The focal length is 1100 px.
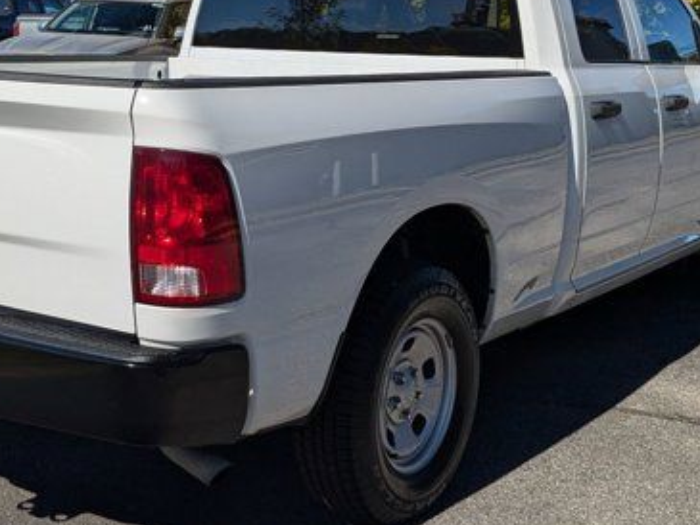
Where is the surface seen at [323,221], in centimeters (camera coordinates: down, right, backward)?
(-11, -7, -294)

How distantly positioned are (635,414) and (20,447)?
2.46 m

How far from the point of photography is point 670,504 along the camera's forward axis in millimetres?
3831

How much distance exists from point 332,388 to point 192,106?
3.38 feet

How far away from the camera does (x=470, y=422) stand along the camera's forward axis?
12.6ft

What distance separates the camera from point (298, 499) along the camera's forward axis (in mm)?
3812

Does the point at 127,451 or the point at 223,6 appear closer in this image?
the point at 127,451

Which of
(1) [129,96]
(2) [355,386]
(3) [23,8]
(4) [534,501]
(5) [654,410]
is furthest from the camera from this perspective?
(3) [23,8]

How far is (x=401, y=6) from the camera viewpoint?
452 cm

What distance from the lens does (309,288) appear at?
2.94 m

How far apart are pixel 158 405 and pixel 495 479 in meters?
1.69

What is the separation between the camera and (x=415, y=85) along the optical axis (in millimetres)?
3395

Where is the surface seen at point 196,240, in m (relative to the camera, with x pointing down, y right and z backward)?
(-0.05, -0.37, -2.63)

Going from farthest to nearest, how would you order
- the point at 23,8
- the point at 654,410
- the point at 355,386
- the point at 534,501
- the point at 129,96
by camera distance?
the point at 23,8 → the point at 654,410 → the point at 534,501 → the point at 355,386 → the point at 129,96

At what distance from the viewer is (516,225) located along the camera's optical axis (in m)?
3.88

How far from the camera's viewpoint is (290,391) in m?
2.97

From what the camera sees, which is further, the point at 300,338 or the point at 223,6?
the point at 223,6

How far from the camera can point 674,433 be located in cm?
446

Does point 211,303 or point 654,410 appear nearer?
point 211,303

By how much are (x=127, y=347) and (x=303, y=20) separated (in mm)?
2324

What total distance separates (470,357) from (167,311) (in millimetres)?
1393

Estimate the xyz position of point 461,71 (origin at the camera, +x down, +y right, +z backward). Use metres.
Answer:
(-0.68, 0.40, -3.94)

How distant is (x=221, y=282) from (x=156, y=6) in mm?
12892
